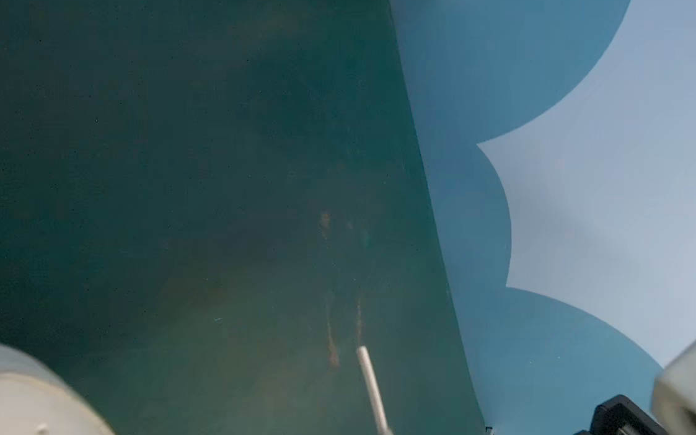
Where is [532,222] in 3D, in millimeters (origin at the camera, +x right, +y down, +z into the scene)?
(270, 9, 581)

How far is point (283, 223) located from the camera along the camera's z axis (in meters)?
0.31

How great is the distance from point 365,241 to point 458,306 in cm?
30.9

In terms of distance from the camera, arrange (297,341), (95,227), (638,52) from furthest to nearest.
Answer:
(638,52), (297,341), (95,227)

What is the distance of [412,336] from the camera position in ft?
1.54

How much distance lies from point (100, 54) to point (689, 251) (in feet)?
2.14

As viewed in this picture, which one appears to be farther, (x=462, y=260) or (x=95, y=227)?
(x=462, y=260)

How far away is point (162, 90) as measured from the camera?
24.2 cm

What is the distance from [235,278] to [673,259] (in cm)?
57.0

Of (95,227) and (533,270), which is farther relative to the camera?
(533,270)

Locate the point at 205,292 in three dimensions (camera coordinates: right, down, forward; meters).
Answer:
(-0.077, 0.040, 0.240)

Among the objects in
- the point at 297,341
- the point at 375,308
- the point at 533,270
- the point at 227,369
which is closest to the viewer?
the point at 227,369

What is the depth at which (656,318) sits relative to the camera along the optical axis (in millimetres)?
537

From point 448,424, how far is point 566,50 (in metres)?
0.48

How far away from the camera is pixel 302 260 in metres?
0.32

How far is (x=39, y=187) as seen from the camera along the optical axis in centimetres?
18.4

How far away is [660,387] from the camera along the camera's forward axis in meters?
0.10

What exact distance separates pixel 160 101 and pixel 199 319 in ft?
0.36

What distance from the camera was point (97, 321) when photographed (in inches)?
7.49

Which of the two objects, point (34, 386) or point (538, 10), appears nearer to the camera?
point (34, 386)

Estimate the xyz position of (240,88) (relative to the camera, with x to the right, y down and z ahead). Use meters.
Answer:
(-0.069, -0.079, 0.295)

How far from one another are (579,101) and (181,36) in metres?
0.48

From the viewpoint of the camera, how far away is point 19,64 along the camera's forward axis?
0.615 feet
